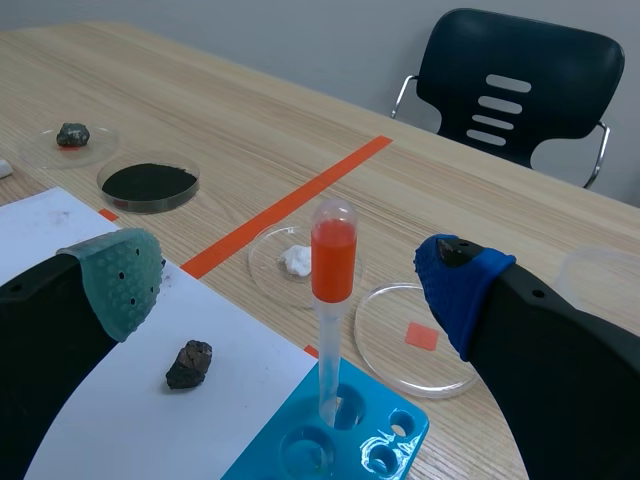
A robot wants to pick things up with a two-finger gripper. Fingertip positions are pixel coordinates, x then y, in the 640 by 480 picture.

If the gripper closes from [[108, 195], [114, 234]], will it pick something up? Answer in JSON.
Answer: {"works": false, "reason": "slips"}

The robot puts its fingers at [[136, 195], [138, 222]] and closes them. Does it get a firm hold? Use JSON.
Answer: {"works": true}

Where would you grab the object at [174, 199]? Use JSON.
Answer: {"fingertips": [[156, 197], [158, 221]]}

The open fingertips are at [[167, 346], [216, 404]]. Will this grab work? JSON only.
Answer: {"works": true}

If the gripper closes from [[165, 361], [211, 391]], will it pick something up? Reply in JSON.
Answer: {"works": true}

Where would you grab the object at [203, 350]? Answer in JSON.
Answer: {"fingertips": [[174, 351], [212, 395]]}

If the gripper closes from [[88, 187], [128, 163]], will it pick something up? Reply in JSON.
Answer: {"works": false, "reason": "slips"}

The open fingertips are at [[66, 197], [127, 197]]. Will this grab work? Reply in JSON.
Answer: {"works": false, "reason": "slips"}

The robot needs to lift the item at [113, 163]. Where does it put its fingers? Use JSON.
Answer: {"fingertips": [[91, 177], [123, 177]]}

